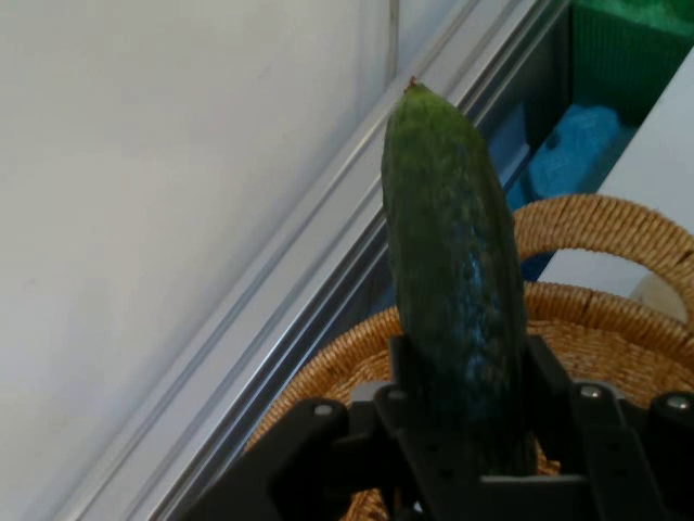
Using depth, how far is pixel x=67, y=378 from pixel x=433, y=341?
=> Approximately 367 mm.
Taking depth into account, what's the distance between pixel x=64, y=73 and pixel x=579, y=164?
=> Approximately 488 mm.
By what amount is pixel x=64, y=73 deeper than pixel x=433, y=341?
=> Approximately 197 mm.
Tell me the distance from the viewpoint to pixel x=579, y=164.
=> Approximately 658 mm.
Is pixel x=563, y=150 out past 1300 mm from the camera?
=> Nope.
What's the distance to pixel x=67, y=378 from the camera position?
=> Approximately 451 mm.
